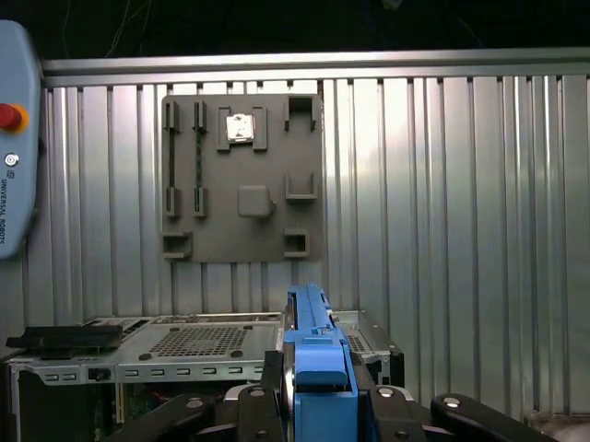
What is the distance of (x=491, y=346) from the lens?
1.575 feet

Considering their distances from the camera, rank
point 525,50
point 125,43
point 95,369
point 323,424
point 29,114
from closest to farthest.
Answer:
point 323,424, point 95,369, point 29,114, point 525,50, point 125,43

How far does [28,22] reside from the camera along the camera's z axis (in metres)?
1.322

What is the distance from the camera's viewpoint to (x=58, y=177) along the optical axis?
1.571 feet

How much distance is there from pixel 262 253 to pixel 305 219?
0.071m

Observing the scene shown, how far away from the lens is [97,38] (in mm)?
1316

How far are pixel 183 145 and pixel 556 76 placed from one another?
0.502 m

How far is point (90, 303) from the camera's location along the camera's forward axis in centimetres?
48.0

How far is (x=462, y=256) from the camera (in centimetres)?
48.1

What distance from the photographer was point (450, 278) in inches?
18.93

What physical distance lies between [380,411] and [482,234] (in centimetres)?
44.7

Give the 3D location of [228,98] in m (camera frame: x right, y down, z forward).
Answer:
(-0.086, -0.164, 0.469)

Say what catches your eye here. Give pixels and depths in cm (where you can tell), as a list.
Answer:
- teach pendant [15, 139]: 44.3 cm
- grey fixture plate [241, 180]

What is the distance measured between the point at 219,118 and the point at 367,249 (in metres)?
0.254

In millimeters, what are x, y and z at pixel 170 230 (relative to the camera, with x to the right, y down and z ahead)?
(-159, 6, 463)

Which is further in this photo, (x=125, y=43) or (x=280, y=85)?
(x=125, y=43)

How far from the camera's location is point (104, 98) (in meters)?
0.479

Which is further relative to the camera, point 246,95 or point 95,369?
point 246,95
